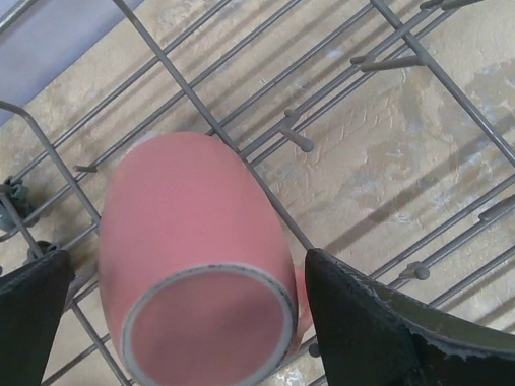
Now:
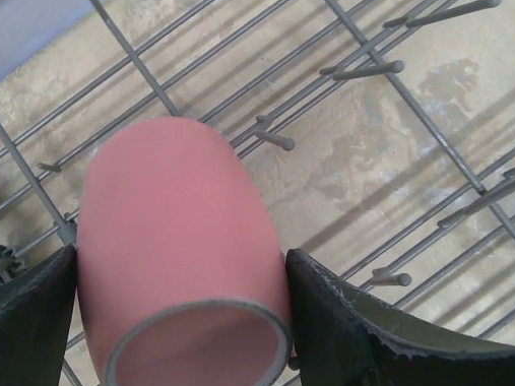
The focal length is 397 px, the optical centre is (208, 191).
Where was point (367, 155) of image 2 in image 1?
[404, 163]
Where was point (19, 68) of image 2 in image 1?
[60, 82]
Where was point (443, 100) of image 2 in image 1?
[491, 103]
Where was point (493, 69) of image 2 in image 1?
out of view
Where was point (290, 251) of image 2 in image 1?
on the gripper
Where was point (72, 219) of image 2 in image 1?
hidden
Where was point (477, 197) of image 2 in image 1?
out of view
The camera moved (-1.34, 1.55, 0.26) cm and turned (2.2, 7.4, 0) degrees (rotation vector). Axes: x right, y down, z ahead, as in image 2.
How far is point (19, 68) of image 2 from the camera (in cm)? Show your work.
Same point in image 1: (60, 82)
Lens distortion: small
With the camera's turn undone = (60, 82) rotated by (-2.2, -7.4, 0) degrees = (0, 92)
Shift in y = 92 - 68 = 24 px
Pixels from centre = 92 - 191 = -99 px
Depth = (focal length * move down - pixels from centre * move ahead) / shift = (397 * 1.55 - (-99) * 0.26) / 24 = (615.35 - (-25.74)) / 24 = 641.09 / 24 = 26.7 cm
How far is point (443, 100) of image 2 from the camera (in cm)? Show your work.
Same point in image 1: (491, 103)
Lens distortion: too large to triangulate
Depth by eye ≈ 24.7 cm
